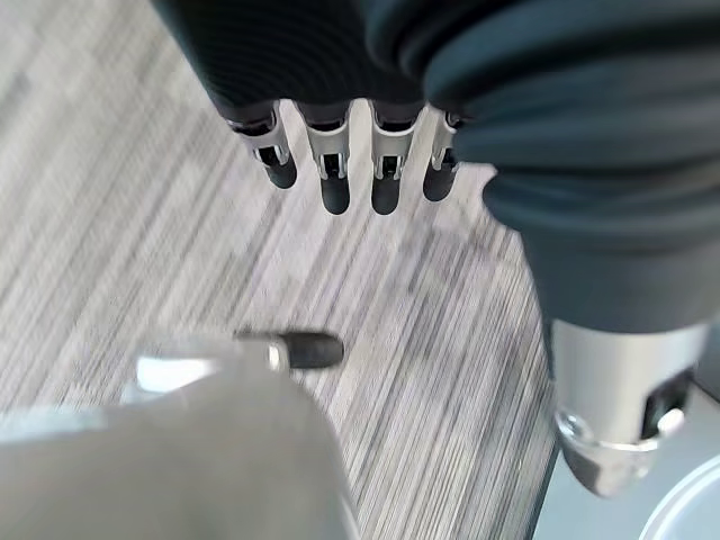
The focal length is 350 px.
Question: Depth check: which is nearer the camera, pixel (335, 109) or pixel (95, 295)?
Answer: Of the two, pixel (335, 109) and pixel (95, 295), the one nearest the camera is pixel (335, 109).

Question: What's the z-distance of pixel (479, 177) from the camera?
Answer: Pixel (479, 177) has a depth from the camera of 24.4 inches.

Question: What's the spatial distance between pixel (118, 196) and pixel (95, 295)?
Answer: The 3D distance between pixel (118, 196) and pixel (95, 295) comes to 5.5 inches.

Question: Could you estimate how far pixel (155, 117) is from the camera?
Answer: Relative to the camera, pixel (155, 117) sits at a depth of 20.1 inches.

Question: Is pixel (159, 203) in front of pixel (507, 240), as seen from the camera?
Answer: Yes.

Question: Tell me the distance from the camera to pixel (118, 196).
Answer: The picture puts pixel (118, 196) at a depth of 19.4 inches.

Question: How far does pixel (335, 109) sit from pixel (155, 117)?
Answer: The distance of pixel (155, 117) from pixel (335, 109) is about 21.1 inches.

